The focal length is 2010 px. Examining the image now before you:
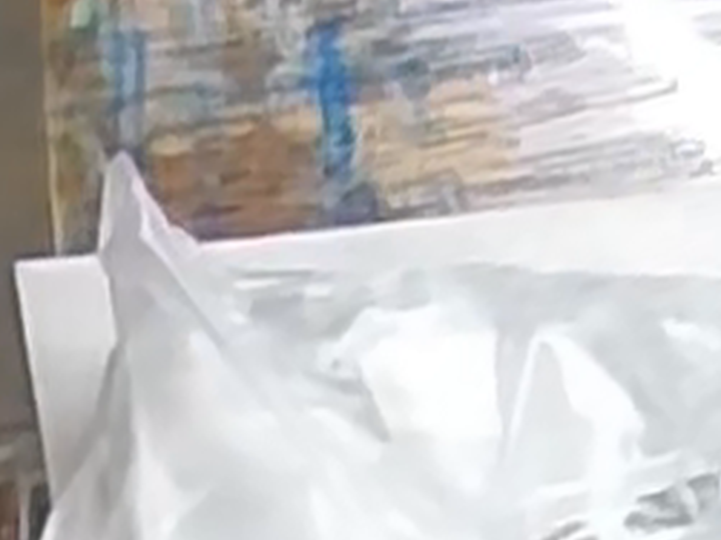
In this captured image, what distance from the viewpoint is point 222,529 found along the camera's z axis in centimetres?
52.2

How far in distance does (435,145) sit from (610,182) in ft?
0.263

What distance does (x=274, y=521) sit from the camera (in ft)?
1.700

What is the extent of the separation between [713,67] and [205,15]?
0.256 metres

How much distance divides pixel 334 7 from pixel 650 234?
0.912ft

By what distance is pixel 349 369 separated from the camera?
23.94 inches

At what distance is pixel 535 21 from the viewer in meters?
0.975

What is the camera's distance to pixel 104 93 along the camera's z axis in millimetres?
940

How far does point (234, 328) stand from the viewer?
2.079ft

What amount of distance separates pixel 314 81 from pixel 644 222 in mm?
202

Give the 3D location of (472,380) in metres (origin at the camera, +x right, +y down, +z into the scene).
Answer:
(0.033, 0.032, 0.590)

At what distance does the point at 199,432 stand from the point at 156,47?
43.1 centimetres

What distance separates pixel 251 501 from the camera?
0.533 m

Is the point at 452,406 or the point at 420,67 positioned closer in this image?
the point at 452,406

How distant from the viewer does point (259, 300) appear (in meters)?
0.654

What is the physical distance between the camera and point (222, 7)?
3.344 feet

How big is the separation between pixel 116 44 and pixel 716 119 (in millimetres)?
294

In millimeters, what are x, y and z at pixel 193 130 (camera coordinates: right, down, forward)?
(-73, -62, 905)

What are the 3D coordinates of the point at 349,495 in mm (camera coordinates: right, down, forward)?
(-3, 60, 536)
